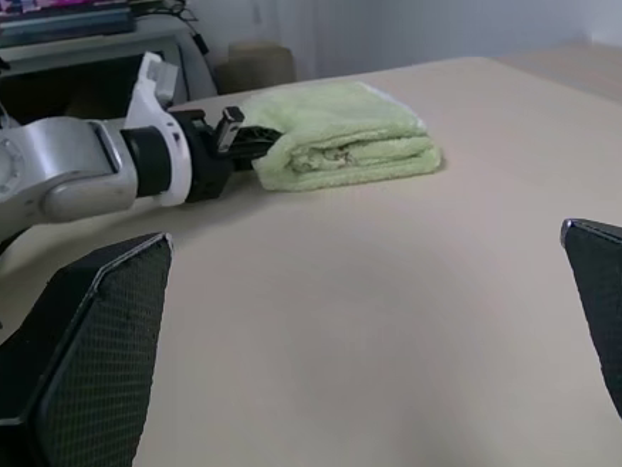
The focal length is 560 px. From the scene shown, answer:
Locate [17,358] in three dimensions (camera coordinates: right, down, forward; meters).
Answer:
(-0.032, 0.014, 0.062)

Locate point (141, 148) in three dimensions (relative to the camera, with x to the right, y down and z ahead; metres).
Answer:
(-0.110, -0.056, 0.366)

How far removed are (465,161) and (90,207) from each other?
0.960 ft

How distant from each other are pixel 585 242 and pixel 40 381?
82 millimetres

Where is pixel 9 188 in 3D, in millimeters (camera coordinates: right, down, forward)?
(-164, -25, 306)

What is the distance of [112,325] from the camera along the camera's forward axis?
0.244 ft

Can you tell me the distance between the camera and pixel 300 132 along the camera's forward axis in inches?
17.14

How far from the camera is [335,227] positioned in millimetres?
387

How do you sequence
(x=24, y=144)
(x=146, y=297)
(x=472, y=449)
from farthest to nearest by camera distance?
(x=24, y=144) > (x=472, y=449) > (x=146, y=297)

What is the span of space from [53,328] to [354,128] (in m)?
0.391

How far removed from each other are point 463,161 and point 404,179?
0.196 feet

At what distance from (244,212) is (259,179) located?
37 mm

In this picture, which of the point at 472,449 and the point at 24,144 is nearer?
the point at 472,449

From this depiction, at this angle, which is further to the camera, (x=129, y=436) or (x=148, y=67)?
(x=148, y=67)

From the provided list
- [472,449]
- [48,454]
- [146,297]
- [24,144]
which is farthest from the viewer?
[24,144]

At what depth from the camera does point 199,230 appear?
1.315 feet

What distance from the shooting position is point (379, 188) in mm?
434

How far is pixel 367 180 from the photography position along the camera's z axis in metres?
0.446

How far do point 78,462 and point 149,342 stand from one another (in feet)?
0.085

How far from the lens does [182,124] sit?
0.390 metres

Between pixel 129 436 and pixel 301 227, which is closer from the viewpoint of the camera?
pixel 129 436

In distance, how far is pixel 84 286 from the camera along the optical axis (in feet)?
0.238

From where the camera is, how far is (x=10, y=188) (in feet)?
1.004
